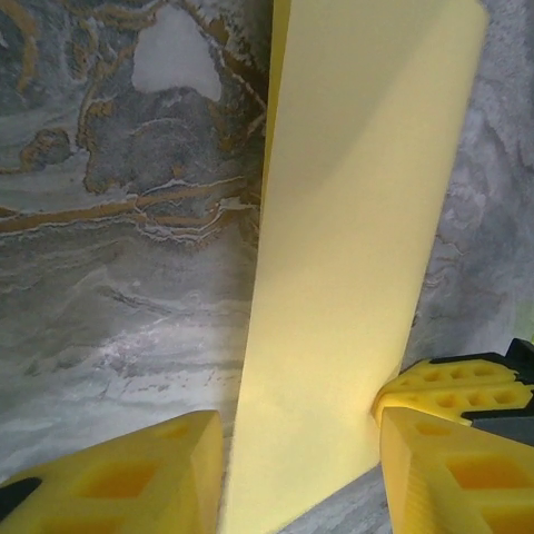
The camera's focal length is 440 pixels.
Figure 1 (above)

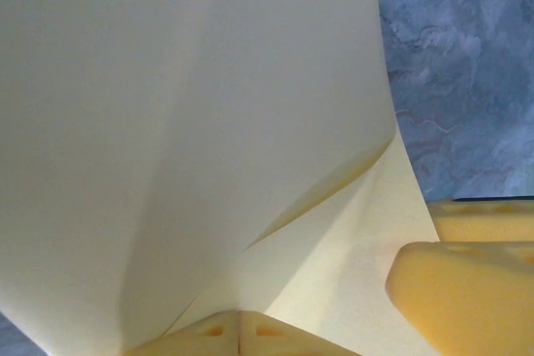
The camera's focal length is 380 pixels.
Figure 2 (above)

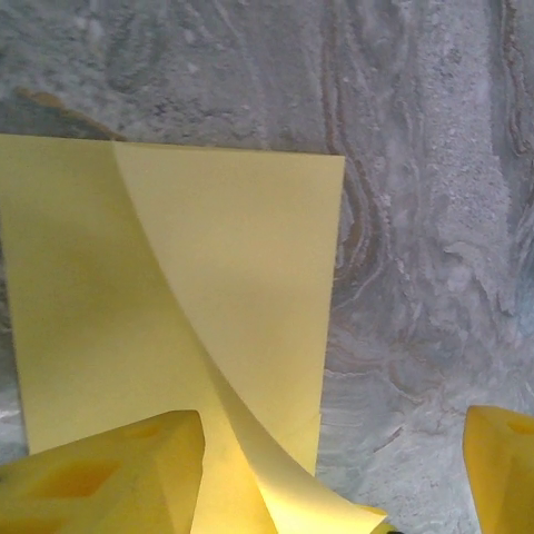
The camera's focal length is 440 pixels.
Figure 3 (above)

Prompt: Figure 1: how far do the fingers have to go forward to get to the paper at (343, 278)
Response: 0.064 m

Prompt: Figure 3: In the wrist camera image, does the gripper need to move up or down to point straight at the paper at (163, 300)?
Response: up

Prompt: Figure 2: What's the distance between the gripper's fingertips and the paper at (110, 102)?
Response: 0.062 m

